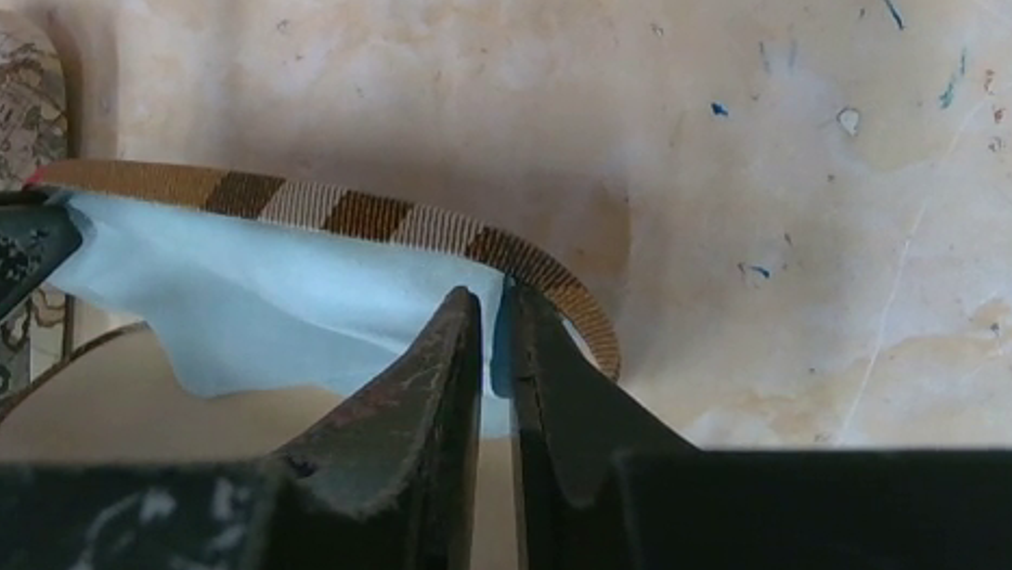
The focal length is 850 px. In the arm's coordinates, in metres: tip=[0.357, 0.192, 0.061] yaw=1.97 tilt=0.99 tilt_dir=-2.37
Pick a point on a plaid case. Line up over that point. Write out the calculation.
Plaid case: at (369, 215)
Where the gripper would land: (603, 284)
Error right in the picture ≈ -0.032 m
Error up in the picture ≈ 0.015 m
Picture right, in the arm's axes = (cos(yaw), sin(yaw)) = (cos(1.97), sin(1.97)) = (-0.389, 0.921)
Picture up, in the arm's axes = (-sin(yaw), cos(yaw)) = (-0.921, -0.389)
Move = error right · picture right + error up · picture up = -0.032 · (-0.389, 0.921) + 0.015 · (-0.921, -0.389) = (-0.001, -0.035) m
Goal = tip + move = (0.357, 0.192) + (-0.001, -0.035) = (0.356, 0.157) m
Length of the move = √((-0.001)² + (-0.035)²) = 0.035 m
Lined up before the move (within 0.02 m)? 0.035 ≥ 0.02, so no
